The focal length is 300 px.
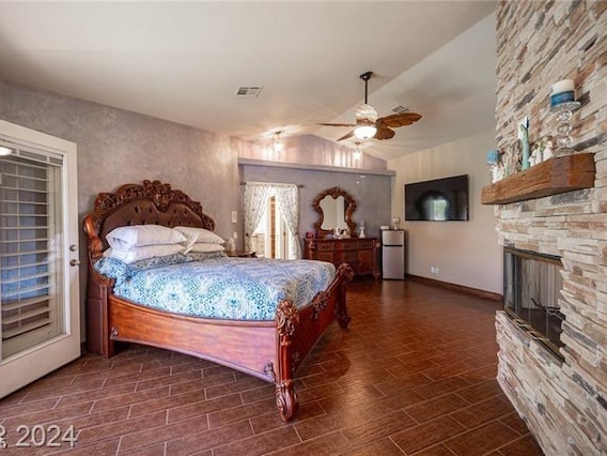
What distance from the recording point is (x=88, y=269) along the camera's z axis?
3.02 metres

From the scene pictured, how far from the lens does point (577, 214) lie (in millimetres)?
1426

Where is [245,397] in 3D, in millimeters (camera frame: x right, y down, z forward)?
(-430, 1236, 2206)

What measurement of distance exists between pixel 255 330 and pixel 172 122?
10.5 feet

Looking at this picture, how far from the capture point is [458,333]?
3491 millimetres

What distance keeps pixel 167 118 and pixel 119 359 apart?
114 inches

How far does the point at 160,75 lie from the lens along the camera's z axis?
286 centimetres

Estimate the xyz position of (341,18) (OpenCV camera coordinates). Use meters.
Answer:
(0.29, -1.61, 2.36)

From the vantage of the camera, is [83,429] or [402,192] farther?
[402,192]

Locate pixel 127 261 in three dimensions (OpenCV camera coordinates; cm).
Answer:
(-166, 32, 280)

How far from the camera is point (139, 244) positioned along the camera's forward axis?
2.90 metres

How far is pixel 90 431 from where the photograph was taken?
1794mm

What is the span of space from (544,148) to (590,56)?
0.41m

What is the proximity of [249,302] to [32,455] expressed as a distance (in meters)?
1.43

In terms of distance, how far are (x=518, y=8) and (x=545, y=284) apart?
181cm

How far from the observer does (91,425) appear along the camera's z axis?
185cm

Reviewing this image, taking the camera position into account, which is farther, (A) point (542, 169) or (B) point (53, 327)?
(B) point (53, 327)

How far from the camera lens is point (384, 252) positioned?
21.6ft

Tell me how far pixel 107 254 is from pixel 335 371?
8.08 ft

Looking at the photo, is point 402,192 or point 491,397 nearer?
point 491,397

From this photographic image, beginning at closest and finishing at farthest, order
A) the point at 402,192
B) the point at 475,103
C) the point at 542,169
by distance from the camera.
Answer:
the point at 542,169, the point at 475,103, the point at 402,192

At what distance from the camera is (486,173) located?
16.2 ft

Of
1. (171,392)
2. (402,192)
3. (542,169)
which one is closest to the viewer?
(542,169)
